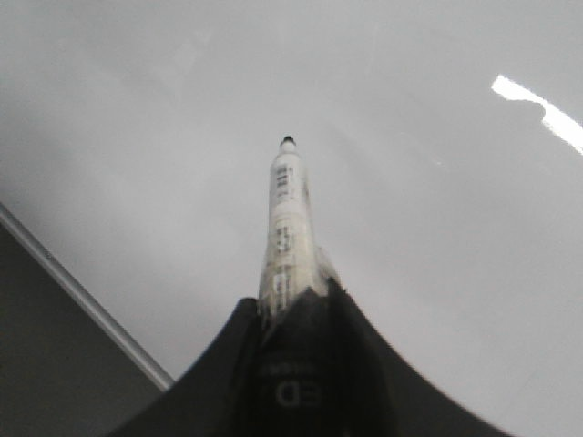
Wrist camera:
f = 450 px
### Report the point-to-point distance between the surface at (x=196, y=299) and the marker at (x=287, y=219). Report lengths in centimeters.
The distance separating the surface at (x=196, y=299) and the marker at (x=287, y=219) is roughly 23.8 centimeters.

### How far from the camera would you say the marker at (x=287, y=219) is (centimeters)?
Measured from the camera, the marker at (x=287, y=219) is 14.6 centimeters away.

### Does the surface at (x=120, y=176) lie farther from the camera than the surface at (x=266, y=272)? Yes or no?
Yes

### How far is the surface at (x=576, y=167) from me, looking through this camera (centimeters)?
Along the camera's viewing axis, the surface at (x=576, y=167) is 23.6 centimeters out.

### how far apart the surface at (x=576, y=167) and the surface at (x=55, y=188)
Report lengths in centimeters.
The estimated distance from the surface at (x=55, y=188) to the surface at (x=576, y=167) is 40.0 centimeters.

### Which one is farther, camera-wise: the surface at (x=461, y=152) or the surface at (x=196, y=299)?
Of the surface at (x=461, y=152) and the surface at (x=196, y=299), the one sitting further away is the surface at (x=196, y=299).

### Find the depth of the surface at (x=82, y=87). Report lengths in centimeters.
Along the camera's viewing axis, the surface at (x=82, y=87) is 37.3 centimeters out.

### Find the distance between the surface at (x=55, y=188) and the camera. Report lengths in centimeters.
The image puts the surface at (x=55, y=188) at a depth of 40.9 centimeters.

